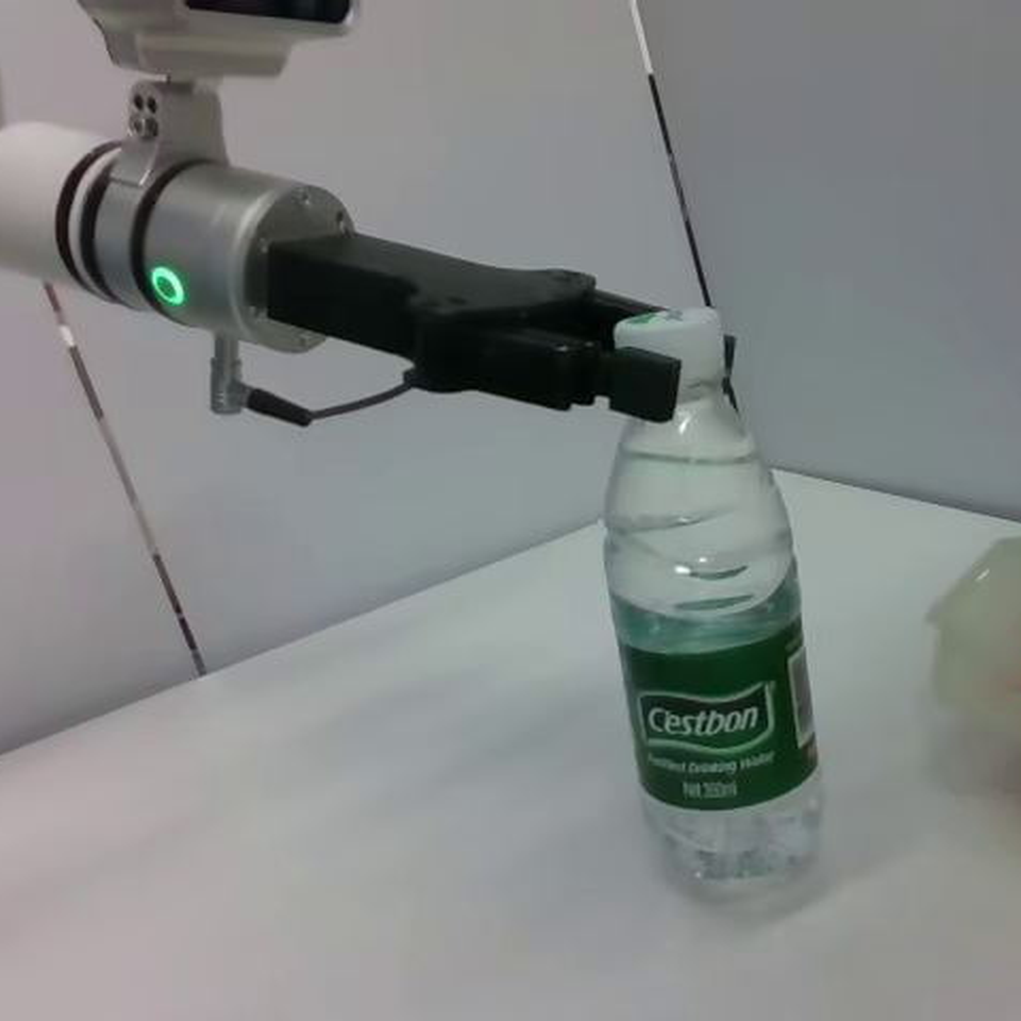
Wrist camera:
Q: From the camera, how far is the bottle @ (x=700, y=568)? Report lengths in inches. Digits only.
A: 15.2
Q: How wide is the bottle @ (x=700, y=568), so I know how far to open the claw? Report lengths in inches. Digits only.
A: 2.3
